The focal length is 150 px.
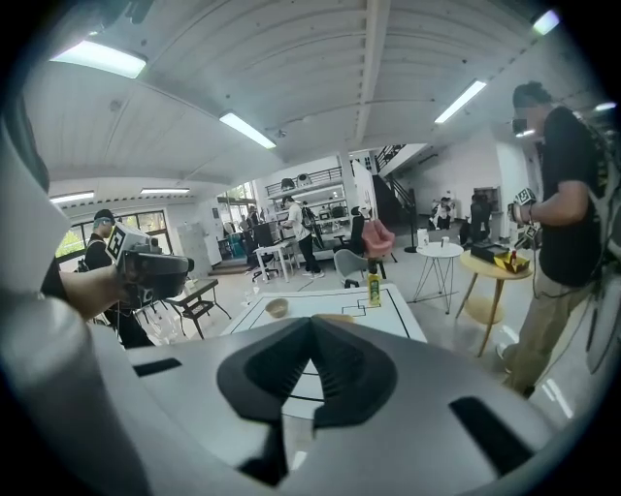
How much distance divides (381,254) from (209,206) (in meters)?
6.203

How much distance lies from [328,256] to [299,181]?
6.409ft

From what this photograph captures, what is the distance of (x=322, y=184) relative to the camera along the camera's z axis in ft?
10.312

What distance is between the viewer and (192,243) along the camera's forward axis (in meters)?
3.983

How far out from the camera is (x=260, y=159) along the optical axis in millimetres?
3216

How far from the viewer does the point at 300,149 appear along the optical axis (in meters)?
3.216

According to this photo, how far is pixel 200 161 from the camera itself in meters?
2.404

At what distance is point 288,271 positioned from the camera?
3404mm

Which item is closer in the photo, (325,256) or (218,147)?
(218,147)

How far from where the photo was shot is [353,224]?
9.114 ft

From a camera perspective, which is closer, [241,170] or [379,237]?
[379,237]

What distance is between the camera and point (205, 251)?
4.430 meters

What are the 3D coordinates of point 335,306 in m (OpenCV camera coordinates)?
(0.119, 0.287, 0.633)

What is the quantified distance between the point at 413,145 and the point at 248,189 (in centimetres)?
647.5

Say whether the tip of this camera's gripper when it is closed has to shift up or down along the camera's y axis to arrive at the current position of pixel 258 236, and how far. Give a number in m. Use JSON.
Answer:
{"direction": "up", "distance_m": 0.203}

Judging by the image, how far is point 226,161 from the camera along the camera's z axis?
2.807 metres

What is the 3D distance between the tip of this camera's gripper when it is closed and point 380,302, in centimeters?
60.7

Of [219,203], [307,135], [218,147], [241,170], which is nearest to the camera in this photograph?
[218,147]

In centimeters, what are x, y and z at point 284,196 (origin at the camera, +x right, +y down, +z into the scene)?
(-59.9, -117.2, 341.4)

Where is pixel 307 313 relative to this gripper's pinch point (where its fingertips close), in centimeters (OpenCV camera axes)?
(-0.4, 26.3, 51.9)

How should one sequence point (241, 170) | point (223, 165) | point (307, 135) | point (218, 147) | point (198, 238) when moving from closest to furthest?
point (218, 147)
point (307, 135)
point (223, 165)
point (241, 170)
point (198, 238)

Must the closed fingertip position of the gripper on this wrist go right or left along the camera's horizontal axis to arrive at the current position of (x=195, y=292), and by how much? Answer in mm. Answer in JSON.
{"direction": "left", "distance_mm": 1354}

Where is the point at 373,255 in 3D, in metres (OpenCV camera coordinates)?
(1.182, 0.205, 2.574)

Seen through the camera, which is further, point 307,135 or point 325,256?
point 325,256

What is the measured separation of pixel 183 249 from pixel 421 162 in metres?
8.391

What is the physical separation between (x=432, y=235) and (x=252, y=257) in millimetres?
4562

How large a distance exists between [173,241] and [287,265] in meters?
3.859
